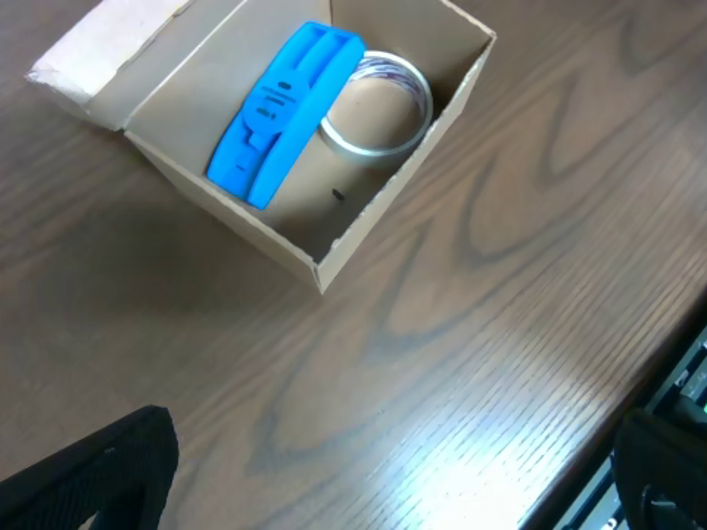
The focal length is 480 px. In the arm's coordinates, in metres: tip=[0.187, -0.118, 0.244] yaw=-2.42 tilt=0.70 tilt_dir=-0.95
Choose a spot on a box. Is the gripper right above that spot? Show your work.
Box: pixel (120, 64)
Where the gripper would land: (357, 398)
Offset right in the image ≈ -0.191 m
Offset up in the image ≈ 0.249 m
Image right, in the arm's axes = (cos(yaw), sin(yaw)) = (cos(-2.42), sin(-2.42)) = (-0.751, -0.661)
Image up, in the arm's axes = (-sin(yaw), cos(yaw)) = (0.661, -0.751)
Move = offset right × image right + offset up × image up = -0.191 × (-0.751, -0.661) + 0.249 × (0.661, -0.751) = (0.308, -0.061) m
Target = tip + move = (0.187, -0.118) + (0.308, -0.061) = (0.495, -0.179) m
Length of the move = √(0.308² + (-0.061)²) = 0.314 m
Lined up (within 0.02 m)? 0.314 ≥ 0.02, so no
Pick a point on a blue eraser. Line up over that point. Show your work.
Blue eraser: pixel (287, 103)
Where the gripper would land: (357, 398)
Offset right in the image ≈ -0.054 m
Offset up in the image ≈ 0.199 m
Image right, in the arm's axes = (cos(yaw), sin(yaw)) = (cos(-2.42), sin(-2.42)) = (-0.751, -0.661)
Image up, in the arm's axes = (-sin(yaw), cos(yaw)) = (0.661, -0.751)
Move = offset right × image right + offset up × image up = -0.054 × (-0.751, -0.661) + 0.199 × (0.661, -0.751) = (0.172, -0.114) m
Target = tip + move = (0.187, -0.118) + (0.172, -0.114) = (0.359, -0.232) m
Length of the move = √(0.172² + (-0.114)²) = 0.206 m
Lined up to begin with (within 0.02 m)? 0.206 ≥ 0.02, so no
